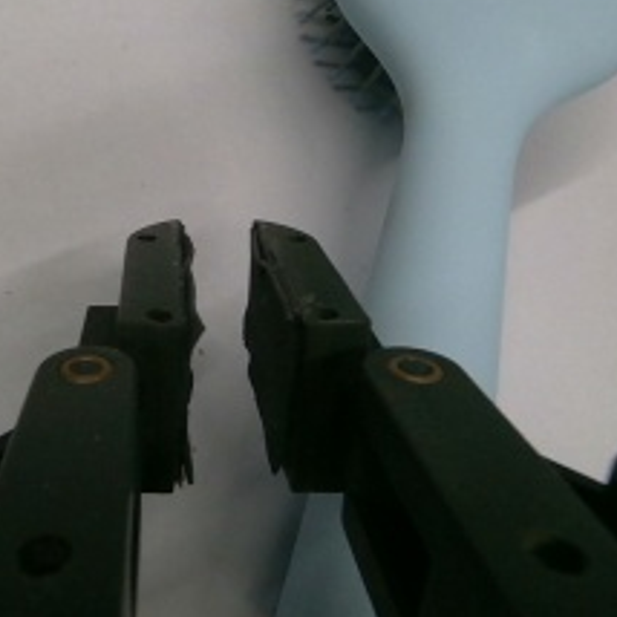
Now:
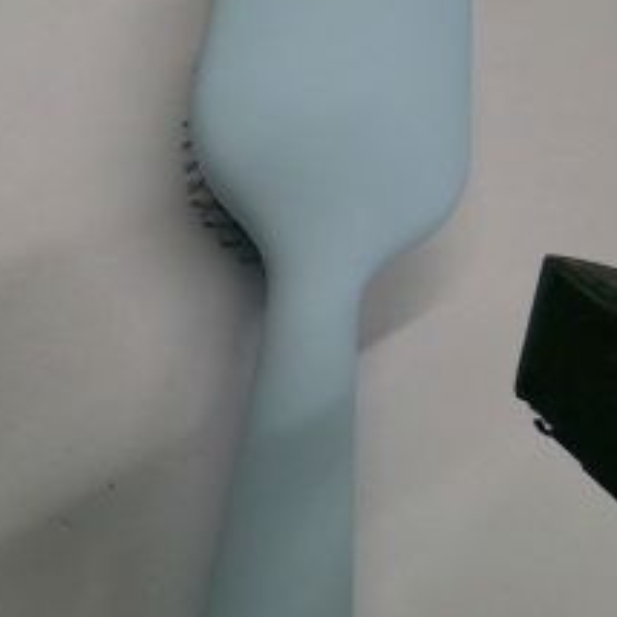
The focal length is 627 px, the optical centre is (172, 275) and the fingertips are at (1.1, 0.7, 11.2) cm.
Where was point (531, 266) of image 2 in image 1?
out of view
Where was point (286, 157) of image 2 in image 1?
out of view
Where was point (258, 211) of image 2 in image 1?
[399, 39]
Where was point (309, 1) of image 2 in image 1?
out of view
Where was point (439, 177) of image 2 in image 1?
out of view
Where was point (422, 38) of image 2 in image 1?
out of view
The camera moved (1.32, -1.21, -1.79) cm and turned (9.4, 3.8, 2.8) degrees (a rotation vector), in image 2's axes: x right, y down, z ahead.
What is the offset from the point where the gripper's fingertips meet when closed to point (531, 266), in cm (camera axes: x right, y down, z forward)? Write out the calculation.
In image 1: out of view, so can't triangulate
Depth ~ 18.3 cm
Right of the camera = (x - centre x) * depth / focal length = (531 - 172) * 18.3 / 627 = 10.5 cm
Down from the camera = (y - centre y) * depth / focal length = (266 - 275) * 18.3 / 627 = -0.3 cm
Offset = (right, down, depth) - fingertips = (10.5, -0.3, 18.3) - (1.1, 0.7, 11.2) = (9.4, -1.0, 7.1) cm
Would the fingertips close on that exact spot? no
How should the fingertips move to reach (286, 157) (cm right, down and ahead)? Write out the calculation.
In image 1: out of view, so can't triangulate
Depth ~ 14.1 cm
Right of the camera = (x - centre x) * depth / focal length = (286 - 172) * 14.1 / 627 = 2.6 cm
Down from the camera = (y - centre y) * depth / focal length = (157 - 275) * 14.1 / 627 = -2.7 cm
Offset = (right, down, depth) - fingertips = (2.6, -2.7, 14.1) - (1.1, 0.7, 11.2) = (1.5, -3.4, 2.9) cm
Would the fingertips close on that exact spot? no
